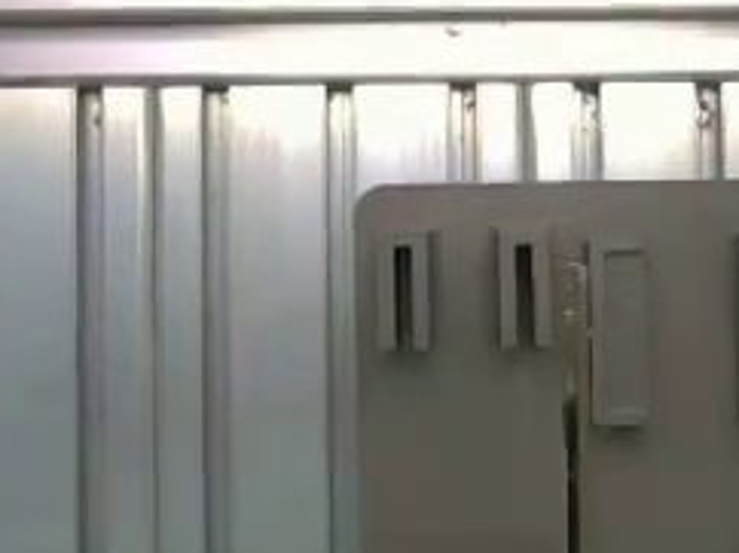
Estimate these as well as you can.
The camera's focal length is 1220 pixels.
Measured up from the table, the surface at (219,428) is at 0.0 inches.
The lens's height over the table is 15.4 inches.
